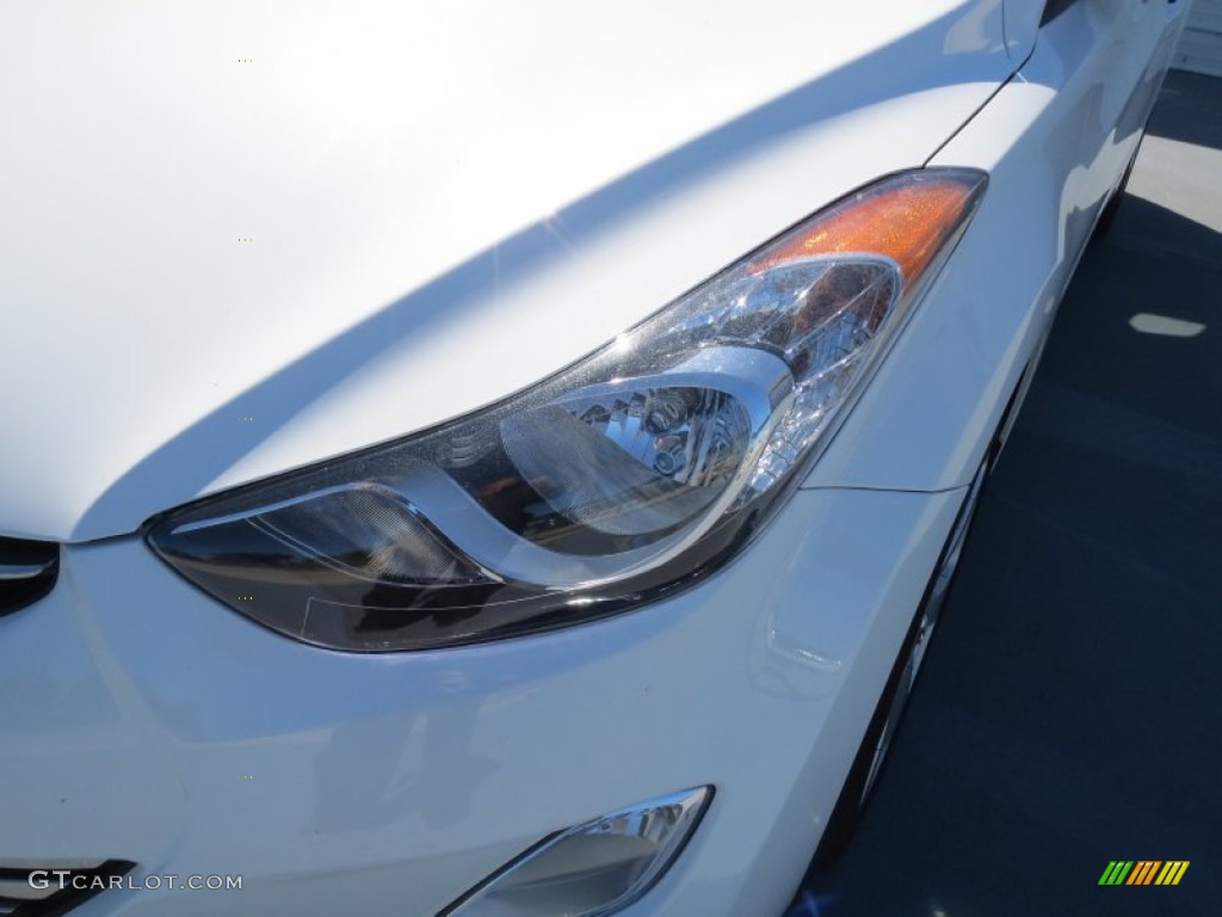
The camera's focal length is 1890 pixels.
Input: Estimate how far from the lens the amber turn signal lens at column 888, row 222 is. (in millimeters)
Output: 1427 mm.
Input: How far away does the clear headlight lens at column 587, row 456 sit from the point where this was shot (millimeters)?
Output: 1313 mm.
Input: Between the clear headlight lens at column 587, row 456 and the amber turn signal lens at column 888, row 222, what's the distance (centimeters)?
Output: 30.9 cm.
